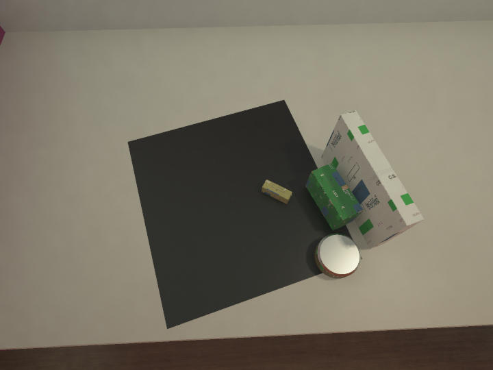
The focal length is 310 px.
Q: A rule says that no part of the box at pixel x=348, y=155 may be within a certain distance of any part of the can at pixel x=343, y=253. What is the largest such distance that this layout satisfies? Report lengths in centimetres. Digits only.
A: 3.4
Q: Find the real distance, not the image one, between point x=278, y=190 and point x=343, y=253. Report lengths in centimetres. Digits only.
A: 18.3
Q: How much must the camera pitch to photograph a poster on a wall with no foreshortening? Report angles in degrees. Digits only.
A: 65
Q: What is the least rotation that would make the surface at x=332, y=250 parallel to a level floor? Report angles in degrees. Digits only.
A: 0
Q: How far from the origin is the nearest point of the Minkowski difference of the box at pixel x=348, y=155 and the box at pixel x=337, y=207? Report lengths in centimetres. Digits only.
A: 0.6
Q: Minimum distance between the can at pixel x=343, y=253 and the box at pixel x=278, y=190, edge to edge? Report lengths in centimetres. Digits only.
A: 10.7
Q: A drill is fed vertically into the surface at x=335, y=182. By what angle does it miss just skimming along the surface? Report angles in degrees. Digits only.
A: 90
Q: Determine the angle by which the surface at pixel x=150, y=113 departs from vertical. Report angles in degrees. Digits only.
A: 90
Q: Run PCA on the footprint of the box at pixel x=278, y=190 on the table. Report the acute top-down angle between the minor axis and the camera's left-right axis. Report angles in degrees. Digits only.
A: 62
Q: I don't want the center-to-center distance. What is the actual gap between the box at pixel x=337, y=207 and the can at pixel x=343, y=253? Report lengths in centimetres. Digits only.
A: 1.4
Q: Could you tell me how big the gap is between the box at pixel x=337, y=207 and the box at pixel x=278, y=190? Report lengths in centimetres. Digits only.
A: 4.2
